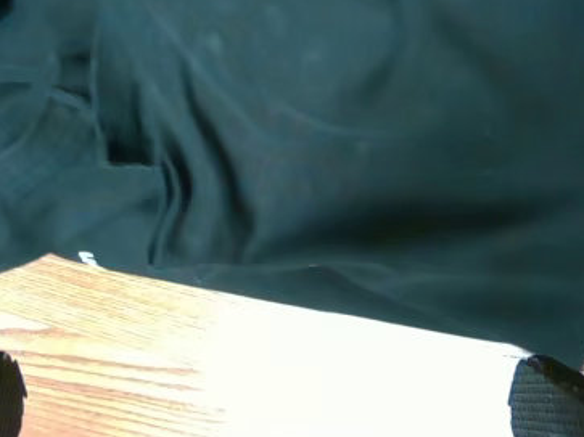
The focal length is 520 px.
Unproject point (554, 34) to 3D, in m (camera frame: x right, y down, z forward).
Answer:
(0.092, -0.065, 0.183)

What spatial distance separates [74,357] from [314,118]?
23.7 centimetres

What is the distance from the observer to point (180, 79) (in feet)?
0.722

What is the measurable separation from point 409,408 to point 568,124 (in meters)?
0.150

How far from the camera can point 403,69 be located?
19.7cm

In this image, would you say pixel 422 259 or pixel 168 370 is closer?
pixel 422 259

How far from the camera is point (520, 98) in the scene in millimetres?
195

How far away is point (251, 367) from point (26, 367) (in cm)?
18.1

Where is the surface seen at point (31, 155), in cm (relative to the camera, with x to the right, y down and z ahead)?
(-12.1, -2.9, 23.5)

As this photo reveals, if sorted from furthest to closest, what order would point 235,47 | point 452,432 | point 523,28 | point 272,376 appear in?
point 272,376 → point 452,432 → point 235,47 → point 523,28

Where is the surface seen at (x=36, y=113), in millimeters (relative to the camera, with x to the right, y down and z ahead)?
(-119, -49, 233)

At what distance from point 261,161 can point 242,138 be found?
1.3 cm

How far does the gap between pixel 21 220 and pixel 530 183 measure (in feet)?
0.751

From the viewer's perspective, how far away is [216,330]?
11.32 inches

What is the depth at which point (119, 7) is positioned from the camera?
21.5 cm

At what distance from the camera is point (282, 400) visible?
0.947 ft

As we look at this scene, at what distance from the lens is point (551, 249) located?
0.209 metres

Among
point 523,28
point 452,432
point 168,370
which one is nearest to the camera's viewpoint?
point 523,28

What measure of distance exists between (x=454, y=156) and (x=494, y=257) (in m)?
0.044

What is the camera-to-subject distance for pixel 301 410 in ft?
0.938

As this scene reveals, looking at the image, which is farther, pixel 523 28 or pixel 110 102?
pixel 110 102

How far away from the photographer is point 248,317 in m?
0.277

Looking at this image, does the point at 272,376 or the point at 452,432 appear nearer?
the point at 452,432
